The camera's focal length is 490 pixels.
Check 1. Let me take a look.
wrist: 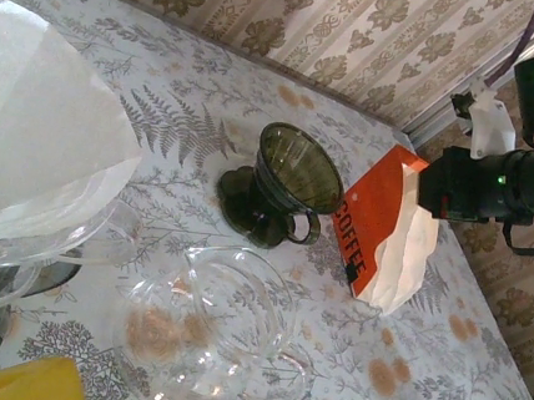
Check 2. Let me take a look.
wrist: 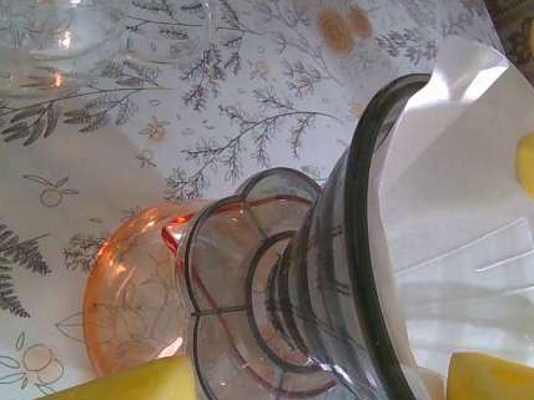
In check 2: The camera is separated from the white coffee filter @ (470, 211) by 15 cm.
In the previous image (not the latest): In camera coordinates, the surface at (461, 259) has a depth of 79 cm.
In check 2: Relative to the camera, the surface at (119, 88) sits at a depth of 25 cm.
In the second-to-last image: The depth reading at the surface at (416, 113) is 96 cm.
